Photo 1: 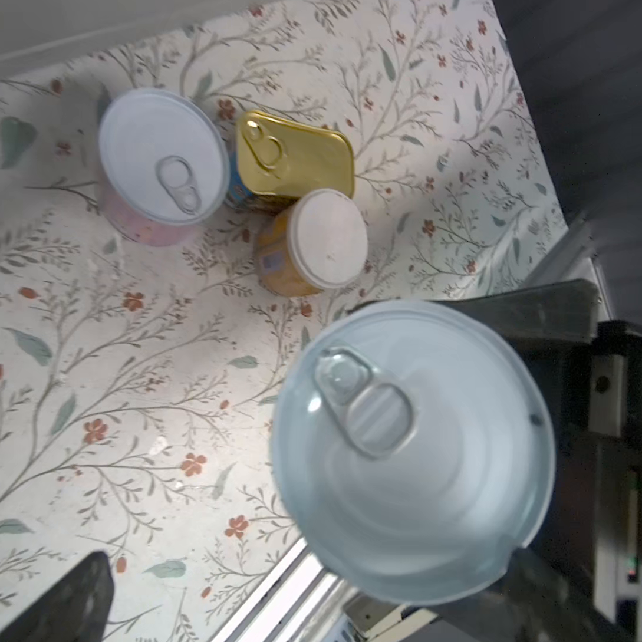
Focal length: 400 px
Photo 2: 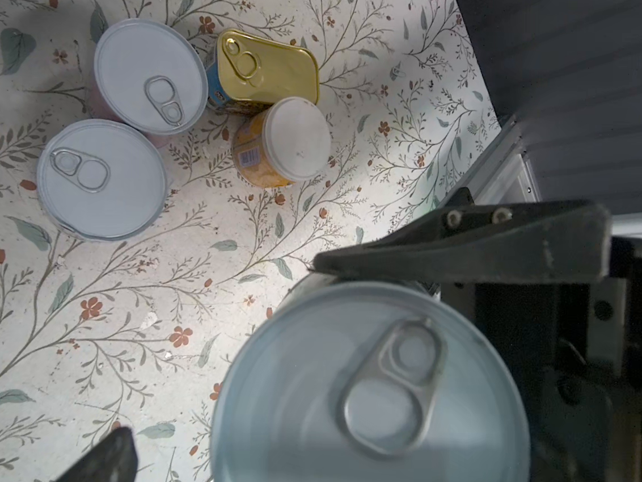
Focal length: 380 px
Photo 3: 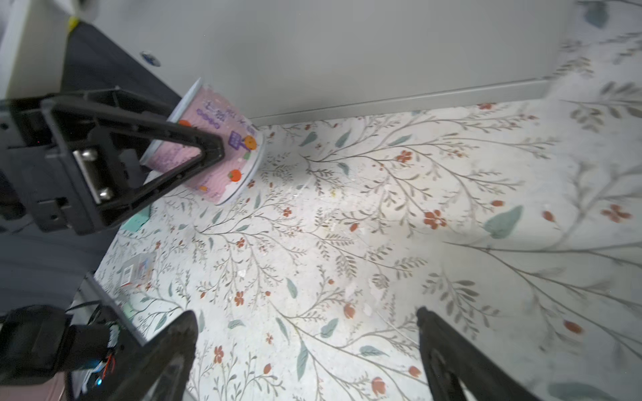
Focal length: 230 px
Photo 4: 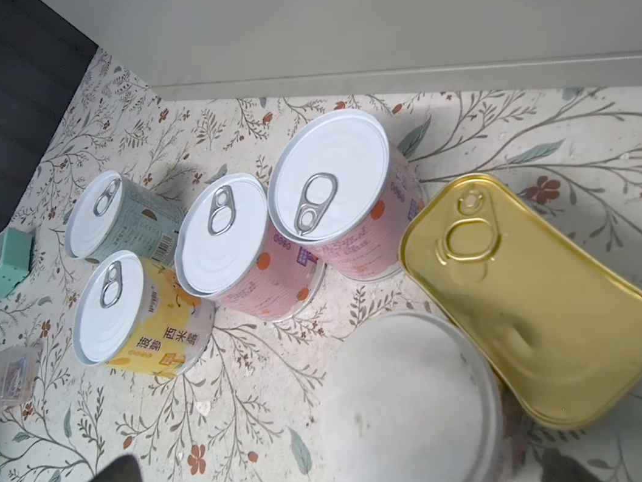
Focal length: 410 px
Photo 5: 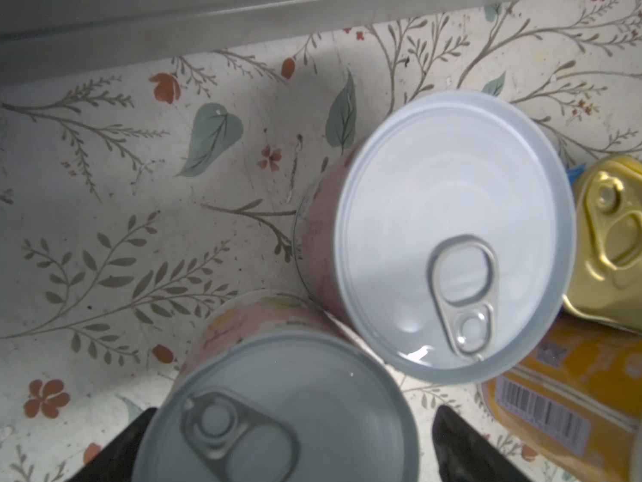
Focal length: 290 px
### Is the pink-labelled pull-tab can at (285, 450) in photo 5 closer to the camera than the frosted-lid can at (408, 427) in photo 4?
yep

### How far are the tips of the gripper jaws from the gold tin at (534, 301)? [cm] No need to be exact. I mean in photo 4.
10

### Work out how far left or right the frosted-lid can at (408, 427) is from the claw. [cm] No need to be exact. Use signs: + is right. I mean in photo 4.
+2

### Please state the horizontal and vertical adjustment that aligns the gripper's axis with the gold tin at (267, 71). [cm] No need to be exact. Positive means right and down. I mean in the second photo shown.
(-4, -5)

